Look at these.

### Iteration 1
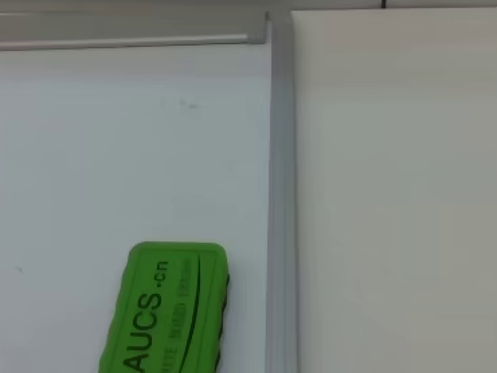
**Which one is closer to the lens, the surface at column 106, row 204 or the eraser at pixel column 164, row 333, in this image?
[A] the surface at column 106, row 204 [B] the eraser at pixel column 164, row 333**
B


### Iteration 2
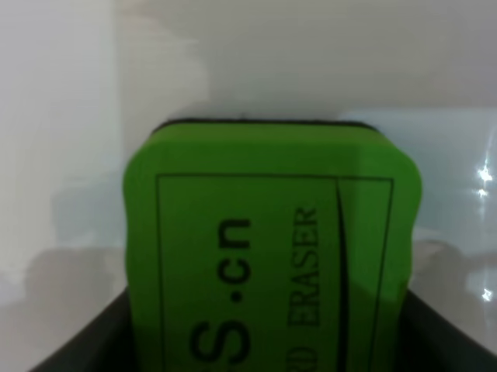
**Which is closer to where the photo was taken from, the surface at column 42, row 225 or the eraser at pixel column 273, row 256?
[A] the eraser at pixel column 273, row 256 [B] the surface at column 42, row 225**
A

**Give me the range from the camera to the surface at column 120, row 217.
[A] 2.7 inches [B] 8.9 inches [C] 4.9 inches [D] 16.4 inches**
C

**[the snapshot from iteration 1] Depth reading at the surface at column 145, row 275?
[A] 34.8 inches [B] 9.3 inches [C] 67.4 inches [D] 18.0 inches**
D

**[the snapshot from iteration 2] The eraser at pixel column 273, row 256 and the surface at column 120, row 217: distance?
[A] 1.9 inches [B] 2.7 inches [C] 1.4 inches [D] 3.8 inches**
A

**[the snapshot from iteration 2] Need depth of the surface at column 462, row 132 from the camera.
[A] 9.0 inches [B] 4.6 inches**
B

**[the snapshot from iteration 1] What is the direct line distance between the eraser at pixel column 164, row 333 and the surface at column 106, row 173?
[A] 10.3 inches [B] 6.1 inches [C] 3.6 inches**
B

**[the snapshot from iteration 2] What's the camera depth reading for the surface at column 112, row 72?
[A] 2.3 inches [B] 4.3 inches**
B

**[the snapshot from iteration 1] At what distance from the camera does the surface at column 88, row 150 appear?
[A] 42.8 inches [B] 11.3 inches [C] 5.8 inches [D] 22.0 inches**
D

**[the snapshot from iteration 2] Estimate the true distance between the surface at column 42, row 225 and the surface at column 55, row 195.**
0.4 inches.

